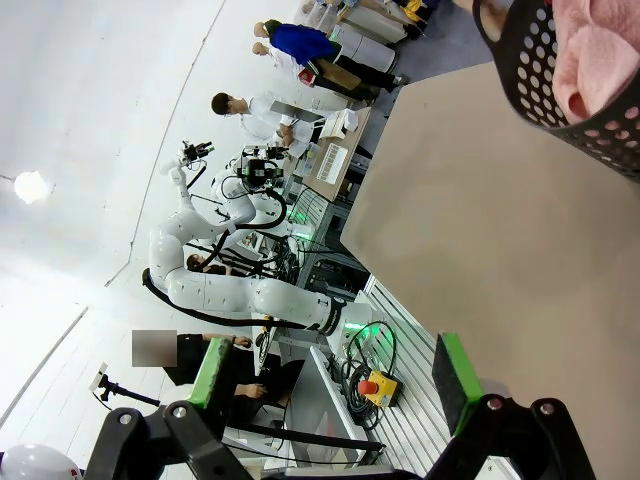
In camera coordinates, point [485, 171] has a depth of 63.6 cm.
Point [431, 458] sits 68.5 cm from the camera.
Point [80, 240] and point [587, 322] differ in depth, and the closer of them is point [587, 322].
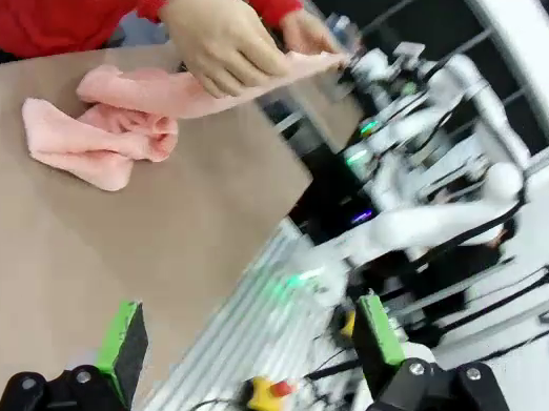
In camera coordinates, point [277, 151] has a depth of 117.9 cm.
Point [147, 223] sits 65.1 cm from the camera.
Point [25, 178] and point [386, 144] differ in depth, and the closer of them is point [25, 178].
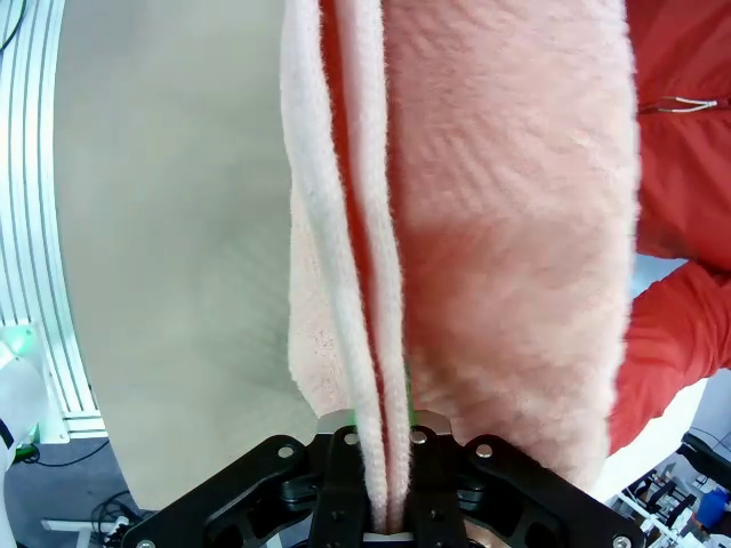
In camera coordinates, point [695, 101] has a depth of 28.6 cm.
Point [674, 238] sits 37.0 cm from the camera.
Point [114, 477] and point [626, 468] differ in depth, and the closer of them is point [626, 468].
